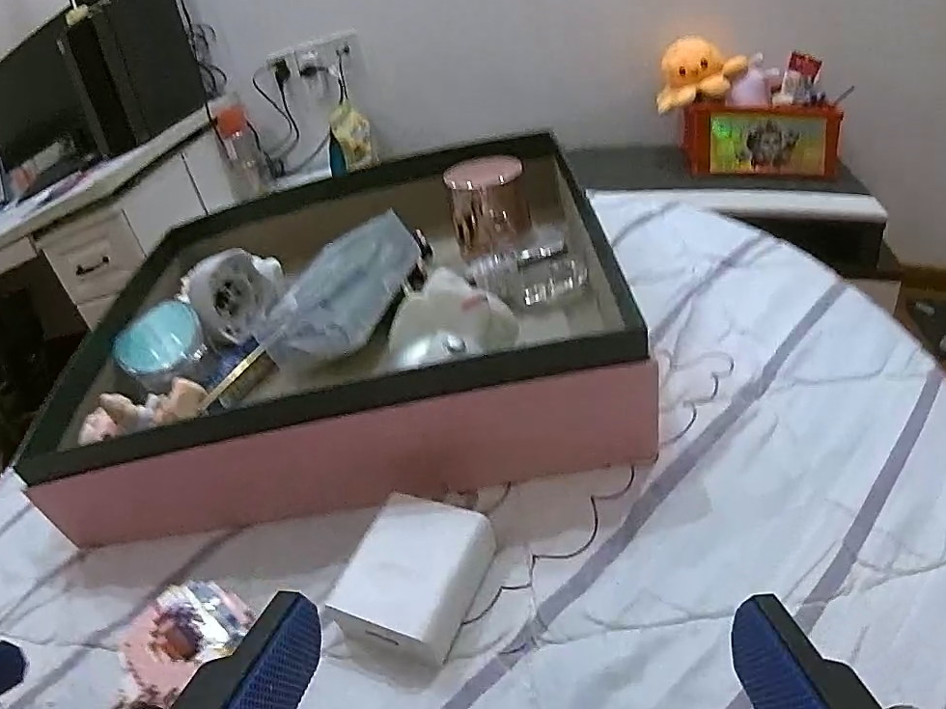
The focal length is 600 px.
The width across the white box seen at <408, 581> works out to 4 cm.
